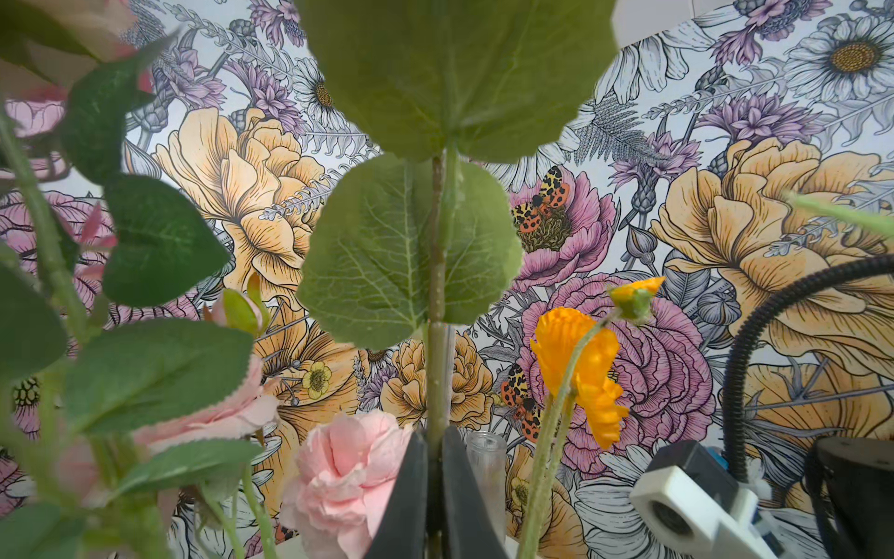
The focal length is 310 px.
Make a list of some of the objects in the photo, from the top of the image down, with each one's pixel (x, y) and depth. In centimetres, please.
pink flower: [741, 46]; 52.1 cm
pink flower: [191, 83]; 48.2 cm
pink flower: [756, 118]; 49.7 cm
pink flower: [679, 156]; 56.1 cm
pink flower: [573, 236]; 67.1 cm
orange poppy flower: [633, 300]; 15.7 cm
orange poppy flower: [558, 331]; 18.2 cm
pink flower: [661, 369]; 54.0 cm
pink flower: [348, 467]; 15.4 cm

